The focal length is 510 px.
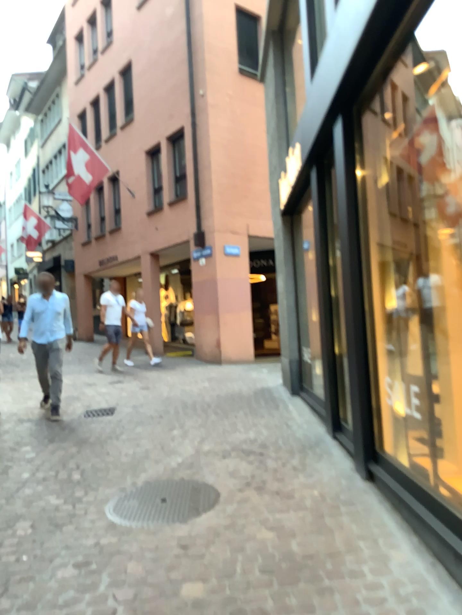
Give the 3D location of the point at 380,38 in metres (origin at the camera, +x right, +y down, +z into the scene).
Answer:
(0.83, -1.45, 2.81)

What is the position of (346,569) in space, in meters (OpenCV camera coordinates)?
(0.51, 1.19, 2.25)

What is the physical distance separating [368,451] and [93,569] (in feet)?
5.88

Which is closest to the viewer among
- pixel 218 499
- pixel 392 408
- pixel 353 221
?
pixel 392 408

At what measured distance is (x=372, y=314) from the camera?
3.17 m

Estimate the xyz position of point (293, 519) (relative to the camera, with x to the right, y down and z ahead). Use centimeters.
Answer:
(35, 119, 279)

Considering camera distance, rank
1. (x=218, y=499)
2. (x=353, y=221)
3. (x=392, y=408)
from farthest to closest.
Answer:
(x=353, y=221)
(x=218, y=499)
(x=392, y=408)

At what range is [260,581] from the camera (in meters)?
2.21

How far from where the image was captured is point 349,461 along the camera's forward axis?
3.62 metres

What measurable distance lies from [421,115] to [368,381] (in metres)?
1.86

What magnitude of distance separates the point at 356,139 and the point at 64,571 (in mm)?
3038

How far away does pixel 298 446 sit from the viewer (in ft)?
13.4

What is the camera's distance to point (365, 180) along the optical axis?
3430 mm

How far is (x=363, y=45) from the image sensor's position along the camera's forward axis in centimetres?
288

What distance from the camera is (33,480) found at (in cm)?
373

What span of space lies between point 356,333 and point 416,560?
4.75 ft

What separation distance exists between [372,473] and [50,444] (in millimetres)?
2894

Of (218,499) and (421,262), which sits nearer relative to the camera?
(218,499)

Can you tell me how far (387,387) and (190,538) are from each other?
135 centimetres

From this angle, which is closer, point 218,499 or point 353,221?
point 218,499

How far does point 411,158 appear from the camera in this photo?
11.5 ft

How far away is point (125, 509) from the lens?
306 centimetres

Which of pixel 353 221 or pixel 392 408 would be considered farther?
pixel 353 221
